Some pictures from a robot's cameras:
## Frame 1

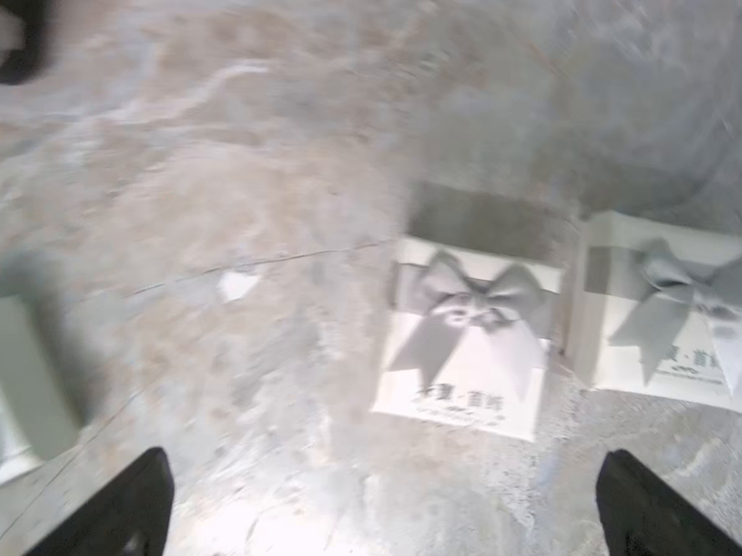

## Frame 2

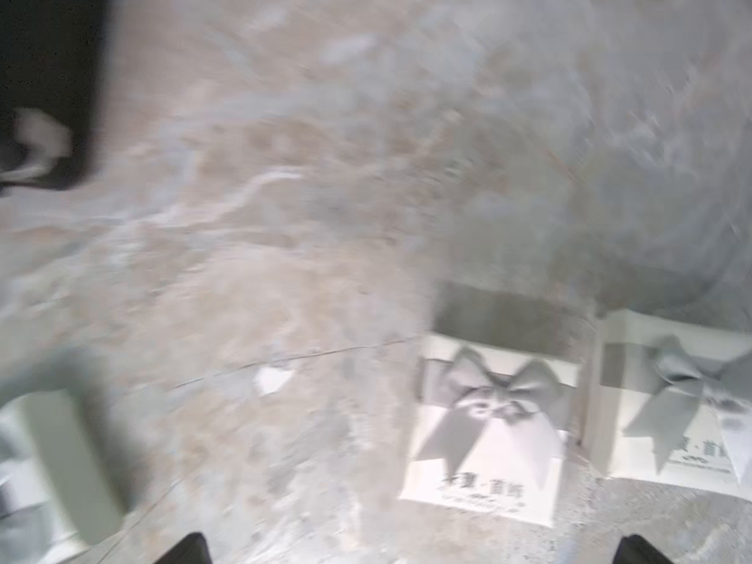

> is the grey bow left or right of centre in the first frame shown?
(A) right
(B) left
(A) right
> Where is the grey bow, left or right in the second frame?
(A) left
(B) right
(B) right
